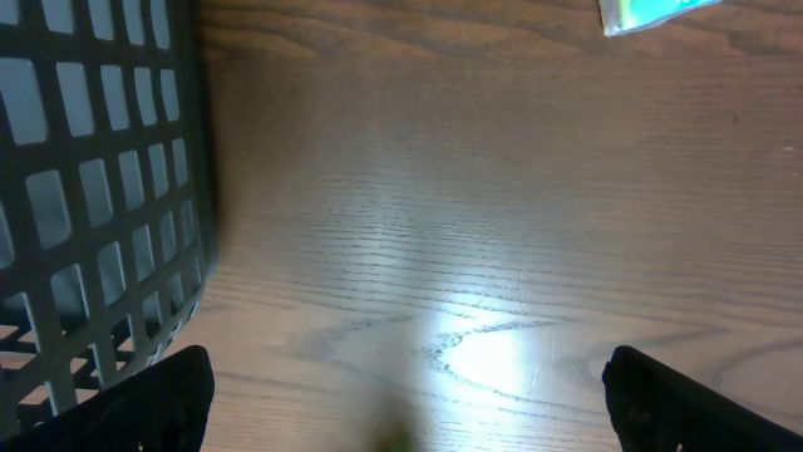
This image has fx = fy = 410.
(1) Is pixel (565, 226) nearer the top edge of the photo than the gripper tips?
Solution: Yes.
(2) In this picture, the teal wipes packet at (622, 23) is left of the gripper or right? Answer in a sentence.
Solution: Horizontally, the teal wipes packet at (622, 23) is offset from the gripper to the right.
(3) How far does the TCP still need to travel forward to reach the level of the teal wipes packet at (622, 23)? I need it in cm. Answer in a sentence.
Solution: Ignoring sideways offset, the teal wipes packet at (622, 23) is ahead of the fingertips along the tool axis by 16.1 cm.
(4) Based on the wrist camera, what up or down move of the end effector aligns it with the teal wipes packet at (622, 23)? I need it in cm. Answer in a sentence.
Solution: The gripper's vertical error to the teal wipes packet at (622, 23), expressed in its own frame, is 7.5 cm up.
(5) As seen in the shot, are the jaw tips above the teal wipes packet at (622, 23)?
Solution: No.
